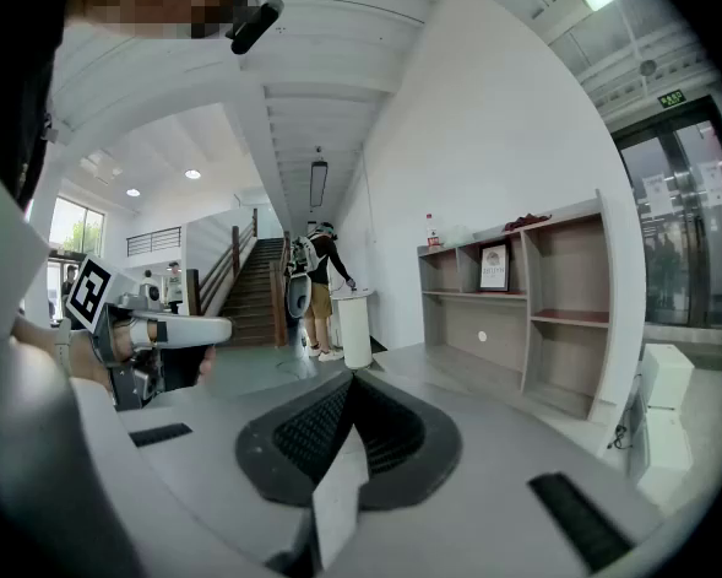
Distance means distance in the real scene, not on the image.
The distance of the point at (370,286) from the point at (229,135) is about 3.67 meters.
The point at (212,167) and the point at (394,160) differ in depth, and the closer of them is the point at (394,160).
Of the point at (370,286) and the point at (451,255), the one in front from the camera's view is the point at (451,255).
The distance from the camera to the point at (399,151) is 1.35 meters.
The depth of the point at (390,128) is 1.41 meters.
The depth of the point at (229,135) is 2.27 meters.
